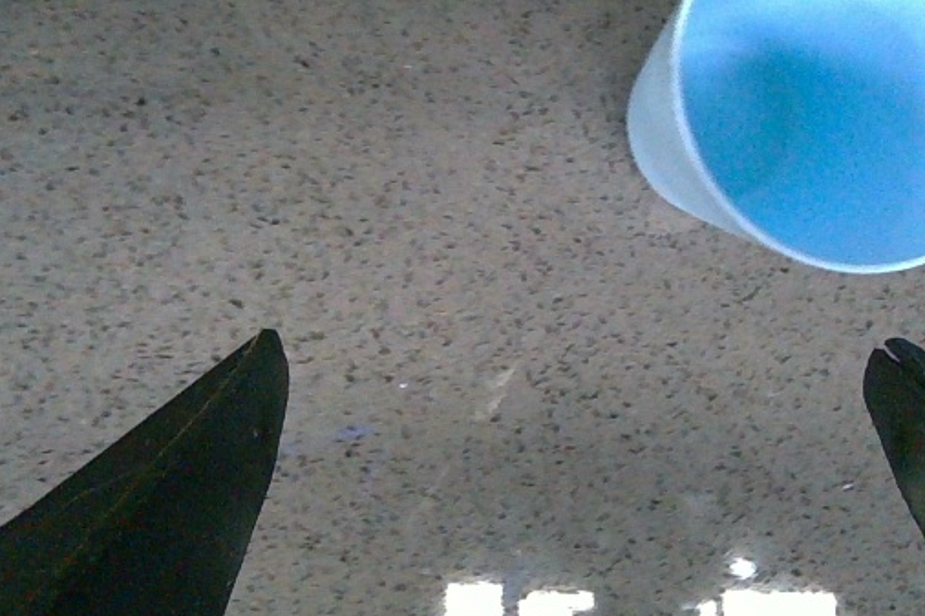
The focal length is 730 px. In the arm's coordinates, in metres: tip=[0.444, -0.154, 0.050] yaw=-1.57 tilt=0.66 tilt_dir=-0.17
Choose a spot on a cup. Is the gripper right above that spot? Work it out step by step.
Cup: pixel (841, 101)
Going straight down, the gripper lands at: (478, 327)
Gap right in the picture ≈ 0.095 m
Gap up in the picture ≈ 0.064 m
Picture right, in the arm's axes = (cos(yaw), sin(yaw)) = (cos(-1.57), sin(-1.57)) = (0.001, -1.000)
Picture up, in the arm's axes = (-sin(yaw), cos(yaw)) = (1.000, 0.001)
Move = gap right × picture right + gap up × picture up = 0.095 × (0.001, -1.000) + 0.064 × (1.000, 0.001) = (0.064, -0.095) m
Goal = tip + move = (0.444, -0.154) + (0.064, -0.095) = (0.508, -0.249) m
Distance to move = √(0.064² + (-0.095)²) = 0.115 m
Lined up (within 0.02 m)? 0.115 ≥ 0.02, so no
